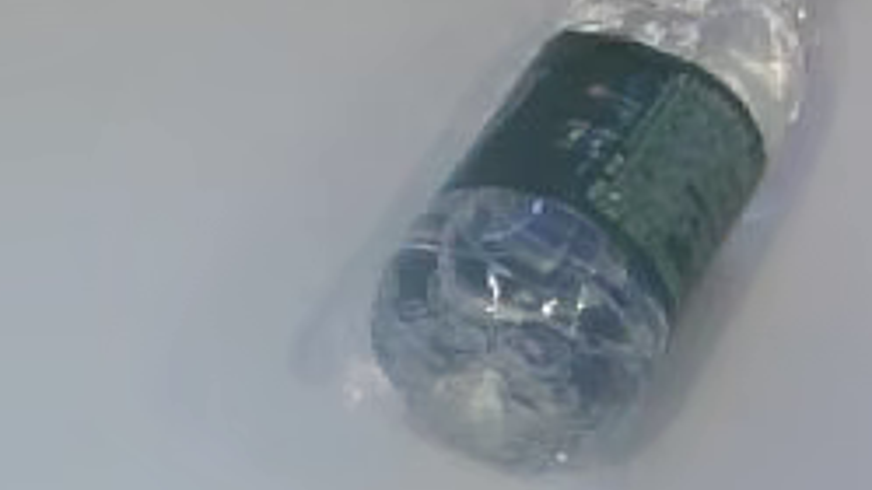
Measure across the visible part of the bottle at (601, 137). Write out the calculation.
True size: about 5.5 cm
Endpoints: (517, 93), (741, 210)
Size in the image = sqrt((741 - 517)^2 + (210 - 93)^2) = 253 px
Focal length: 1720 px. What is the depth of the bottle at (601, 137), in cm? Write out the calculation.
Distance = focal length * true size / size in the image = 1720 * 5.5 / 253 = 37.4 cm
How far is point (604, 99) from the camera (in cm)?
36.9
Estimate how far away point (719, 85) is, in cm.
37.7
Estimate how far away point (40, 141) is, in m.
0.457
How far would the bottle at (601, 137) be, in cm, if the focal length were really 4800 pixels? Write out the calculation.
Distance = focal length * true size / size in the image = 4800 * 5.5 / 253 = 104.3 cm
